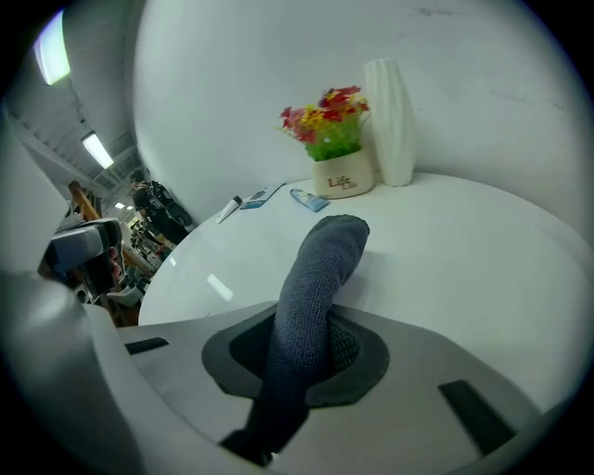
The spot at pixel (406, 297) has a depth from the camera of one hundred six millimetres.
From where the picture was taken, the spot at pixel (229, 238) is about three hundred thirty millimetres away.
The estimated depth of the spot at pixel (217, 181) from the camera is seven hundred eight millimetres.
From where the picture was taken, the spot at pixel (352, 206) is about two hundred thirty-five millimetres away.
